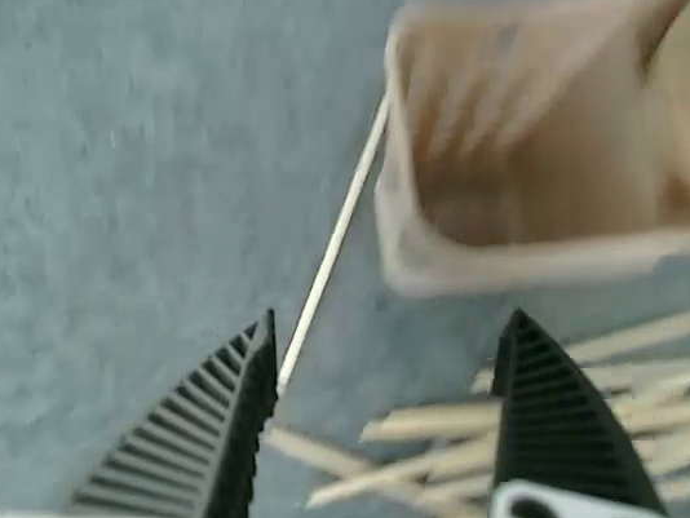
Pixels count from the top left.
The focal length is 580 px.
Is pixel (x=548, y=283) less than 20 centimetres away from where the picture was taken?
Nope.

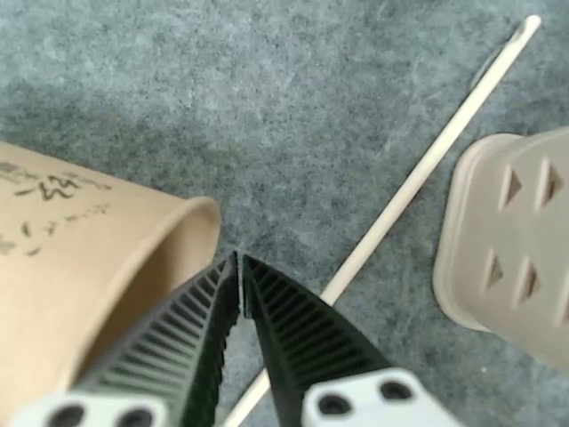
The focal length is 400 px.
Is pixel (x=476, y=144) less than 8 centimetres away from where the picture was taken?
Nope.

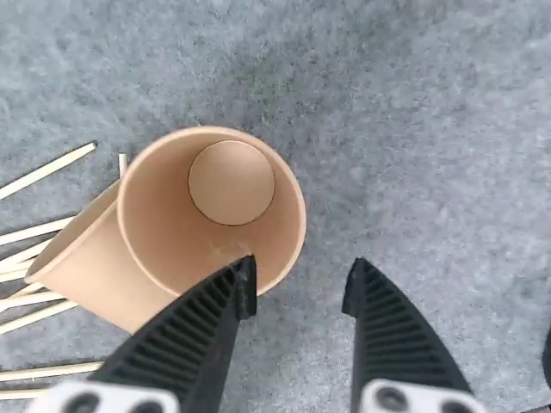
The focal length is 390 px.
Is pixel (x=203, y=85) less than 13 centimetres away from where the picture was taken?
Nope.

